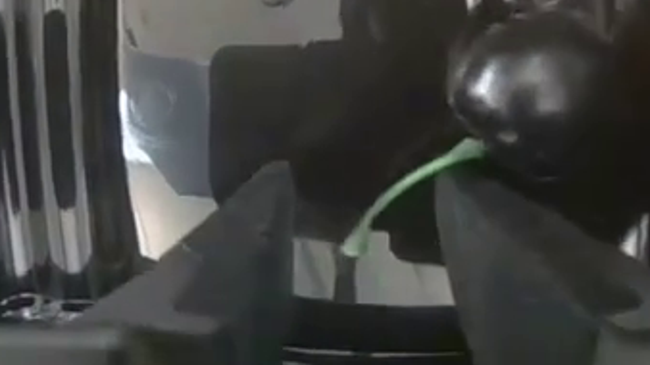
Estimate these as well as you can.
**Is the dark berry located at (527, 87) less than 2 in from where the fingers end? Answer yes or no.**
yes

